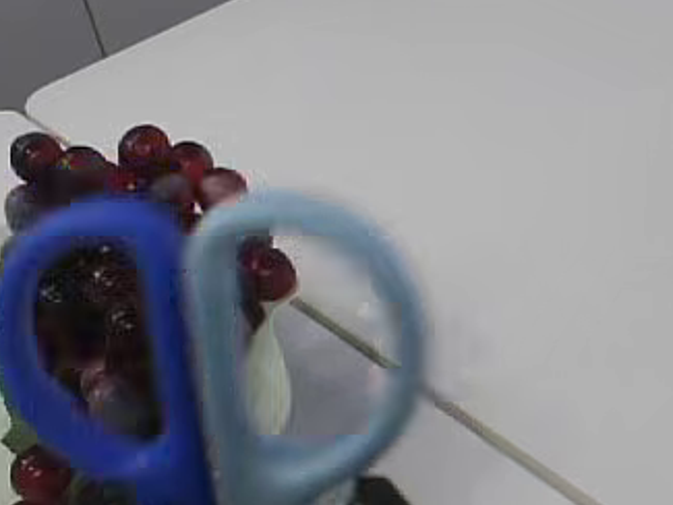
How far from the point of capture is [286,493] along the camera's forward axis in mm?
109

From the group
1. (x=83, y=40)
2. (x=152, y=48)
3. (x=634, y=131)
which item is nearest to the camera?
(x=634, y=131)

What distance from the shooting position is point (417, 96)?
0.579m

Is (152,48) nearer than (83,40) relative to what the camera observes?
Yes

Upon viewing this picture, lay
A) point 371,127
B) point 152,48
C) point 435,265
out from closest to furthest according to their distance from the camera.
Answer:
point 435,265 → point 371,127 → point 152,48

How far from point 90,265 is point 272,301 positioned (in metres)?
0.063

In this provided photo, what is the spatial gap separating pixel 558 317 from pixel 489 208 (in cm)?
8.9

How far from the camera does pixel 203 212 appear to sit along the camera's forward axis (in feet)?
1.163

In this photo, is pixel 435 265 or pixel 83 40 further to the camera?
pixel 83 40

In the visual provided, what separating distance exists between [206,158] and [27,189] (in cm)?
6.4

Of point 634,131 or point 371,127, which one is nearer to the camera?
point 634,131

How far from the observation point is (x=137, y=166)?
1.167 feet

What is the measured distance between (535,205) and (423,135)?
100mm

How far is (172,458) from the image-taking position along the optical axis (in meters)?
0.107

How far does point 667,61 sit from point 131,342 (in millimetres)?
352

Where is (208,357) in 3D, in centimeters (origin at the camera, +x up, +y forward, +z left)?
(-1.1, 10.6, 1.3)

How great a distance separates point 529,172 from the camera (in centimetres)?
48.2

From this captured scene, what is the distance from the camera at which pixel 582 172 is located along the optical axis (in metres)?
0.472

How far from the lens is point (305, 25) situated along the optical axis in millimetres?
717

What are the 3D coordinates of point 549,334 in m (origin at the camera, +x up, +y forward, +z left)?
(-0.030, 0.382, -0.078)

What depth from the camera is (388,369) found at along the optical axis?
0.385 m

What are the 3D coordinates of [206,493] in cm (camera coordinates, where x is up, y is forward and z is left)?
(-2.6, 10.9, 1.4)

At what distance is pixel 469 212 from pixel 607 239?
0.214 feet
